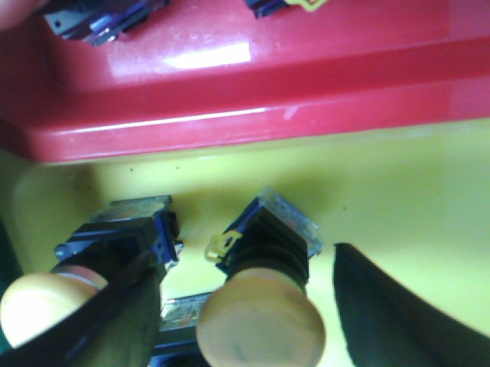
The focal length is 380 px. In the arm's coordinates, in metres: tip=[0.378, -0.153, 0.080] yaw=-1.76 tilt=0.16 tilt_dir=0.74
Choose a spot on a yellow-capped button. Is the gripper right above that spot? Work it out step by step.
Yellow-capped button: at (262, 310)
Where the gripper would land: (252, 278)
Offset right in the image ≈ 0.004 m
Offset up in the image ≈ -0.002 m
Image right, in the arm's axes = (cos(yaw), sin(yaw)) = (cos(-1.76), sin(-1.76)) = (-0.188, -0.982)
Image up, in the arm's axes = (-sin(yaw), cos(yaw)) = (0.982, -0.188)
Move = offset right * image right + offset up * image up = 0.004 * (-0.188, -0.982) + (-0.002) * (0.982, -0.188) = (-0.003, -0.004) m
New position = tip + move = (0.378, -0.153) + (-0.003, -0.004) = (0.375, -0.157) m
Length of the move = sqrt((-0.003)^2 + (-0.004)^2) = 0.005 m
Lined up (within 0.02 m)? 0.005 < 0.02, so yes
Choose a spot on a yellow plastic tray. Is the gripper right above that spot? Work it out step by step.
Yellow plastic tray: at (398, 199)
Where the gripper would land: (252, 278)
Offset right in the image ≈ 0.058 m
Offset up in the image ≈ 0.005 m
Image right, in the arm's axes = (cos(yaw), sin(yaw)) = (cos(-1.76), sin(-1.76)) = (-0.188, -0.982)
Image up, in the arm's axes = (-sin(yaw), cos(yaw)) = (0.982, -0.188)
Move = offset right * image right + offset up * image up = 0.058 * (-0.188, -0.982) + 0.005 * (0.982, -0.188) = (-0.006, -0.058) m
New position = tip + move = (0.378, -0.153) + (-0.006, -0.058) = (0.372, -0.211) m
Length of the move = sqrt((-0.006)^2 + (-0.058)^2) = 0.058 m
Lined up (within 0.02 m)? 0.058 >= 0.02, so no
